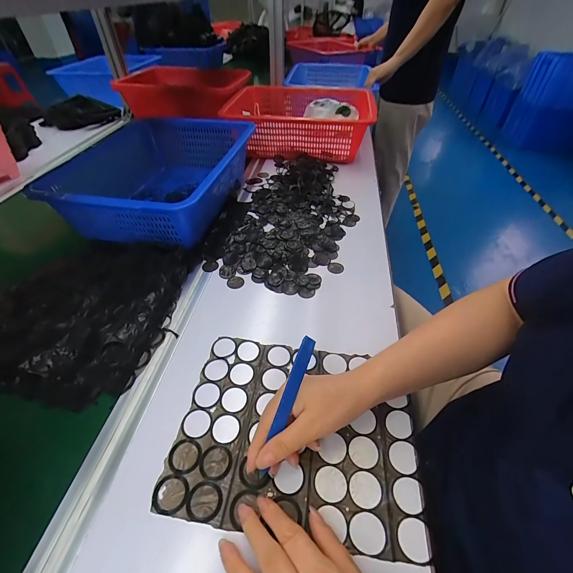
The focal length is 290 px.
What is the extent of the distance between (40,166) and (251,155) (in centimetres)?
56.8

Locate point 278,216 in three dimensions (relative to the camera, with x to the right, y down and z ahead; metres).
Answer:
(-0.016, -0.146, 0.610)

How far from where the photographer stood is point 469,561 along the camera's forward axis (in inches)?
9.27

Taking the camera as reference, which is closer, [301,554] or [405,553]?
[301,554]

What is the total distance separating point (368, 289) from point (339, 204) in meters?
0.255

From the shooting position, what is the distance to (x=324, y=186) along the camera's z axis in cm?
67.7

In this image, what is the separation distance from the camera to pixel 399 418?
13.11 inches

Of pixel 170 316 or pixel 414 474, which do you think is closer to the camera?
pixel 414 474

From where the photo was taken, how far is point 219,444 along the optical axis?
0.313m

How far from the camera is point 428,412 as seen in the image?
0.436 m

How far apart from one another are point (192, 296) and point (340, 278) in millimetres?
241

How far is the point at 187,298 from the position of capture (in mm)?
458

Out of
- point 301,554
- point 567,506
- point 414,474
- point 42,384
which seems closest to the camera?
point 567,506

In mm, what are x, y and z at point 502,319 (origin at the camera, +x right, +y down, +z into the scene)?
(228, 35, 310)

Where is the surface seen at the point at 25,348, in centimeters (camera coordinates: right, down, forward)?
(-33.9, 8.0, 38.1)

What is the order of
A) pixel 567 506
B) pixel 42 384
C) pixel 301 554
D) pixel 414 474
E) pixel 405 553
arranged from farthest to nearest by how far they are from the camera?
pixel 42 384
pixel 414 474
pixel 405 553
pixel 301 554
pixel 567 506

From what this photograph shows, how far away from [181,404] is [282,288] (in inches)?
8.61

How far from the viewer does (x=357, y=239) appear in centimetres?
55.9

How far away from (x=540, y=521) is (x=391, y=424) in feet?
0.503

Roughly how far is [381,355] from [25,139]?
1.054 m

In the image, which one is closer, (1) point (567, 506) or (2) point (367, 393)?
(1) point (567, 506)

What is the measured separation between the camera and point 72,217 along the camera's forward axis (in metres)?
0.506

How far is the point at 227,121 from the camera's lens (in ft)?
2.212
